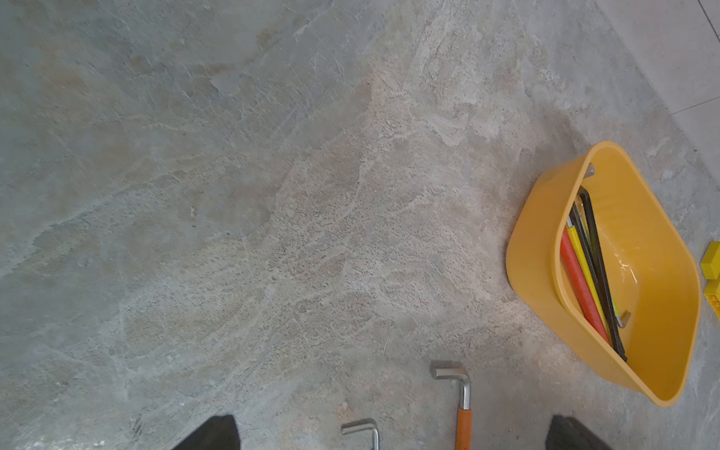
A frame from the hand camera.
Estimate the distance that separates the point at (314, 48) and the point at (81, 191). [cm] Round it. Measured point to point, the point at (314, 48) and the point at (81, 191) are 16 centimeters apart.
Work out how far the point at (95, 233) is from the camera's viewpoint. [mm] The point at (95, 233) is at a depth of 192 millimeters.
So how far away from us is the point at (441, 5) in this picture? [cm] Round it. The point at (441, 5) is at a depth of 30 centimeters.
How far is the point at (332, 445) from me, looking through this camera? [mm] The point at (332, 445) sits 228 millimeters from the camera.
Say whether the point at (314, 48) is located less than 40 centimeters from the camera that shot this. yes
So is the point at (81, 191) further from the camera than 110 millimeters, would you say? yes
